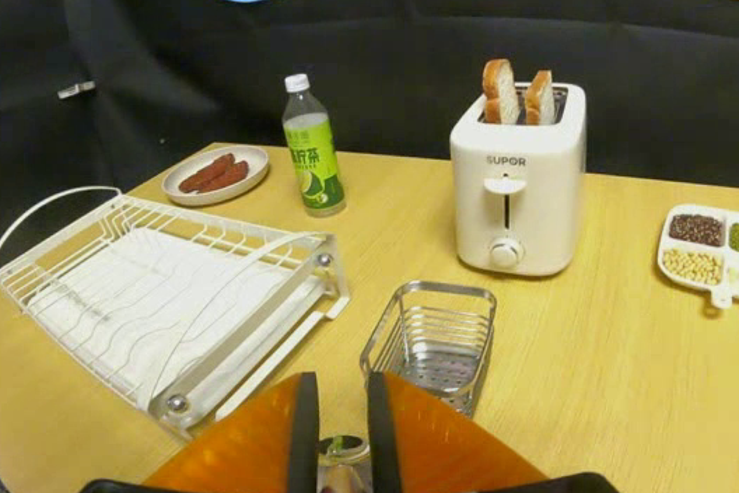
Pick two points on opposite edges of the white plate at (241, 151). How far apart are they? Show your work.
True size ≈ 20.0 cm
Edges: (165, 192), (268, 158)
Size in the image = √((268 - 165)² + (192 - 158)²) = 108 px
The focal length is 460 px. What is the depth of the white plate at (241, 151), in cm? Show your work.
Depth = focal length × true size / size in the image = 460 × 20.0 / 108 = 85.2 cm
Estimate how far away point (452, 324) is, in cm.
34.5
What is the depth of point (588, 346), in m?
0.342
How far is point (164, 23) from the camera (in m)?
0.915
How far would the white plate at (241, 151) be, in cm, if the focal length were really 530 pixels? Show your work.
Depth = focal length × true size / size in the image = 530 × 20.0 / 108 = 98.1 cm
